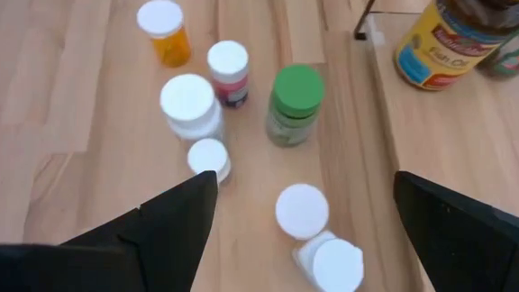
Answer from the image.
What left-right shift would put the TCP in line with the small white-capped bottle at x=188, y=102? About 9 cm left.
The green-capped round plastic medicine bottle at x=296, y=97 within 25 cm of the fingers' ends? yes
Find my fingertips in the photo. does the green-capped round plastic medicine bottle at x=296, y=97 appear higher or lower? In the photo, the green-capped round plastic medicine bottle at x=296, y=97 appears higher than the fingertips.
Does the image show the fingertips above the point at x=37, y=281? Yes.
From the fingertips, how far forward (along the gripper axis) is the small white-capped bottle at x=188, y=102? Approx. 13 cm.
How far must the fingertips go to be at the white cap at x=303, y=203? Estimated at 14 cm.
